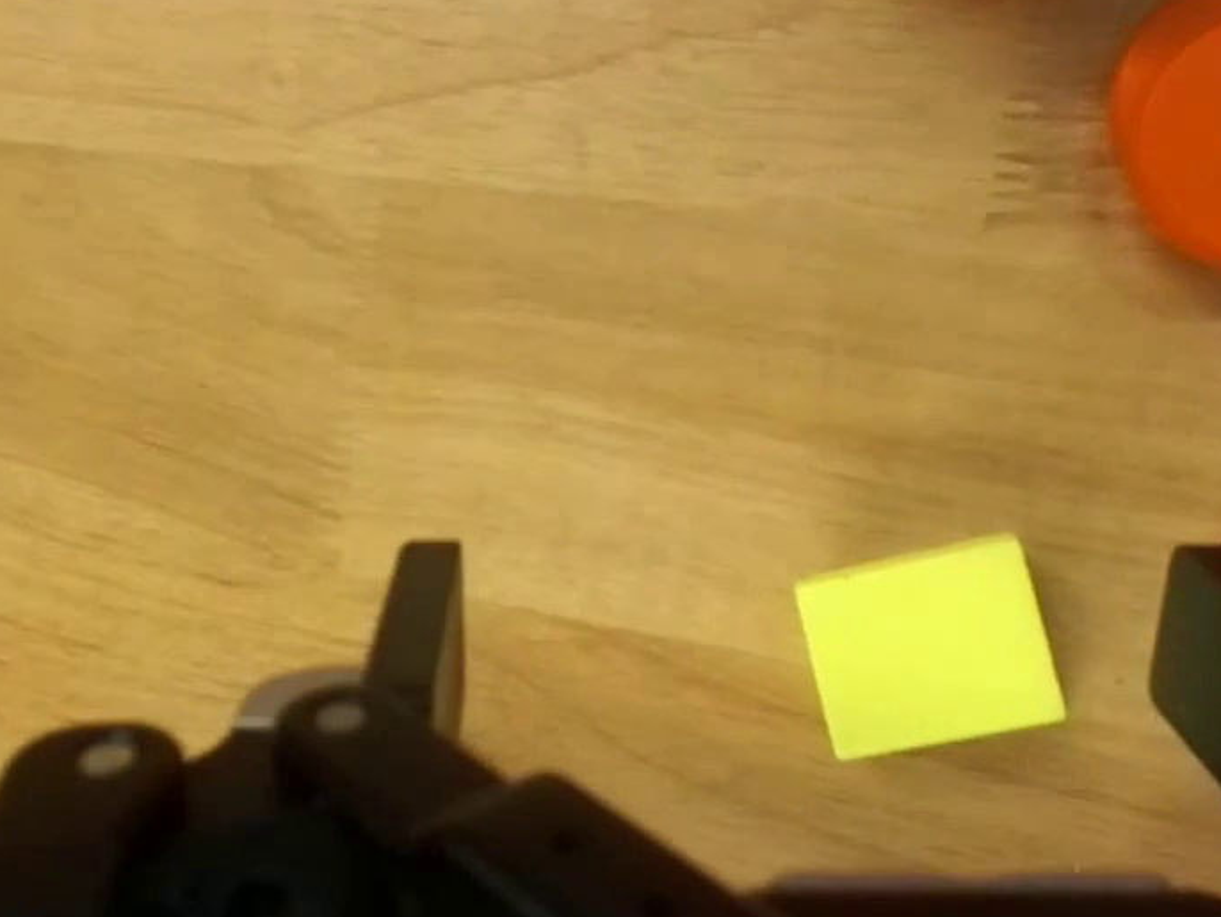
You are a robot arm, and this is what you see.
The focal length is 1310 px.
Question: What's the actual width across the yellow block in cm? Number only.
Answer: 3.3

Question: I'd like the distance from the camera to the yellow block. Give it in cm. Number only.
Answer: 19.2

